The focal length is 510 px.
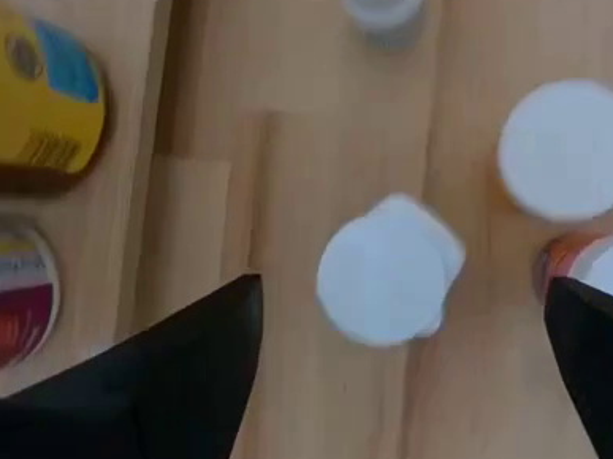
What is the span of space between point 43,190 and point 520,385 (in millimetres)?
214

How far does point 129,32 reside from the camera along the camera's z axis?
0.215 metres

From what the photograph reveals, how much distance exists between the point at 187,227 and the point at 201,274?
24 millimetres

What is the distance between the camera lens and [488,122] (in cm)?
22.4

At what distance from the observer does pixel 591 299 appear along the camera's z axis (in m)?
0.087

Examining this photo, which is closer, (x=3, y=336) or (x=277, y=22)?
(x=3, y=336)

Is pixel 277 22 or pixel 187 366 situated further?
pixel 277 22

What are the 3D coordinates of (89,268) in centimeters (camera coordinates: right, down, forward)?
(-8.6, 1.5, 21.7)

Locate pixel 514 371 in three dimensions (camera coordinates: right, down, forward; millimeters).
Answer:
(93, 64, 222)

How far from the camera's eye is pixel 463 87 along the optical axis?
0.744 feet

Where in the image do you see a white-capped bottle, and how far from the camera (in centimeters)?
(388, 269), 15.3 centimeters

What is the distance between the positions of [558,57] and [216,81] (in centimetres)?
16.1

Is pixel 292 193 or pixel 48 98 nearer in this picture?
pixel 48 98

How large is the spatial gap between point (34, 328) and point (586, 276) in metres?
0.197

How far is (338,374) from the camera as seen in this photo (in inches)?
9.47

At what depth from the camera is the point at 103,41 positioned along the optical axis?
0.712 ft

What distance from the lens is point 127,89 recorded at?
21.5 centimetres

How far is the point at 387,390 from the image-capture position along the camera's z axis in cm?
23.5
